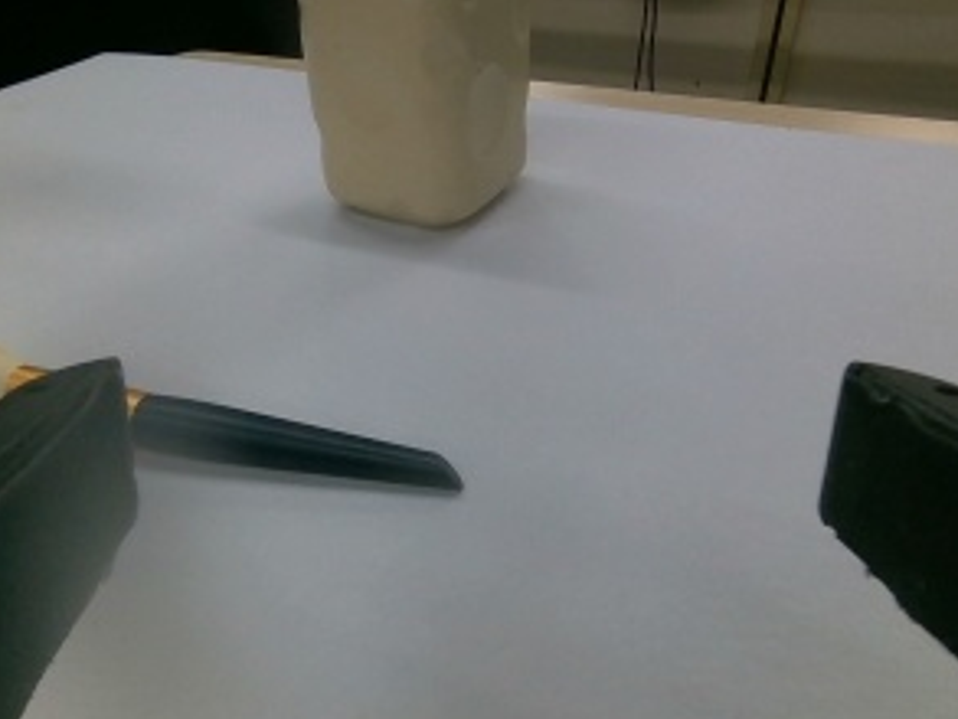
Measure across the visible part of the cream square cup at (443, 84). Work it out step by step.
Real size: about 9.7 cm
Opposite edges: (308, 84), (528, 84)
Size in pixels = 528 - 308 = 220 px
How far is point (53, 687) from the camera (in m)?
0.16
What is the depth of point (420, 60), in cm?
27.4
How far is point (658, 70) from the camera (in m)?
1.45
